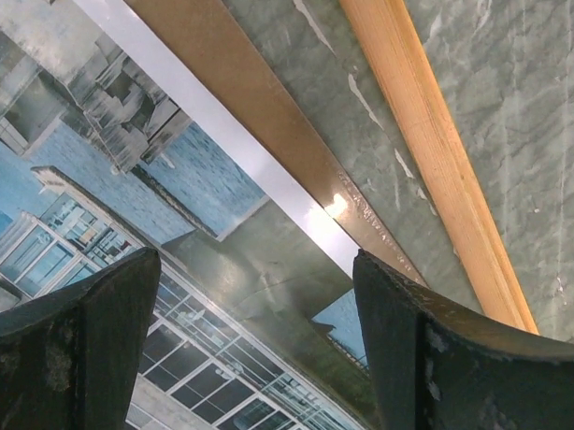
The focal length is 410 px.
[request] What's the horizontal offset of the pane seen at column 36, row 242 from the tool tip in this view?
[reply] Roughly 10.6 cm left for the pane seen at column 36, row 242.
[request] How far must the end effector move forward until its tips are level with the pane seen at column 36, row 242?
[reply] About 2.6 cm.
